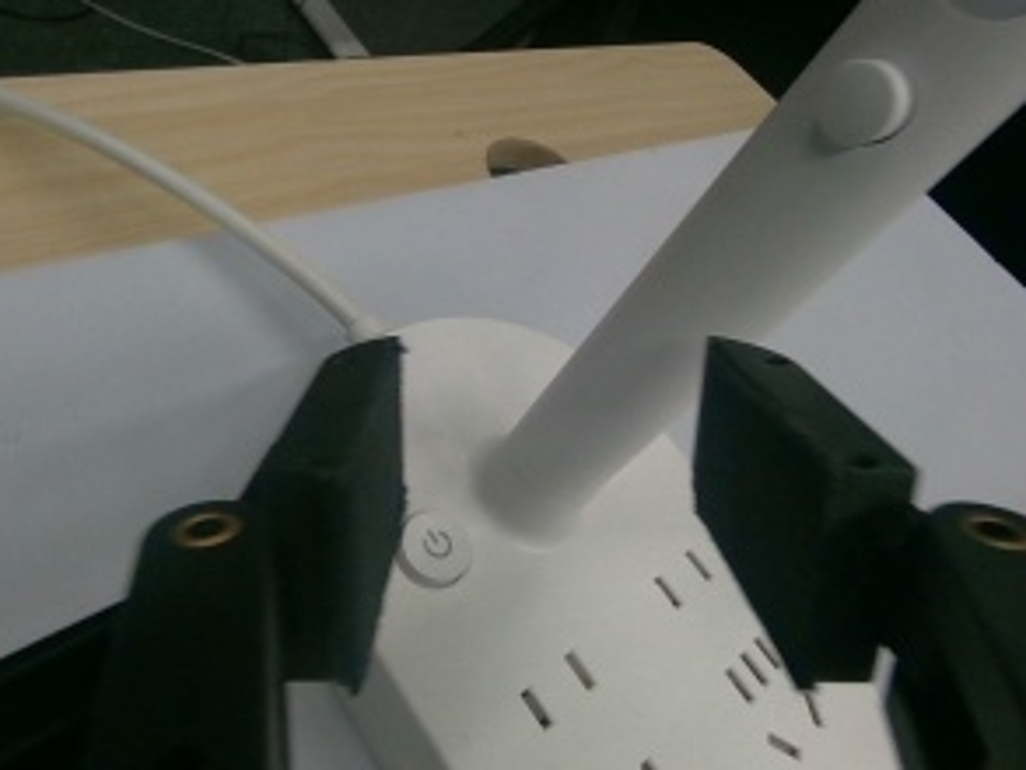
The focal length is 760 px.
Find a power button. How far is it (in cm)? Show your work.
Pixel: (435, 537)
Opposite edges: (435, 516), (435, 586)
Size in pixels = 586 − 516 = 70 px
Actual size ≈ 1.4 cm
Depth = focal length × actual size ÷ size in pixels = 760 × 1.4 ÷ 70 = 15.2 cm
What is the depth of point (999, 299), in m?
0.401
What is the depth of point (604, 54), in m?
0.434
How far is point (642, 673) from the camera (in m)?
0.157
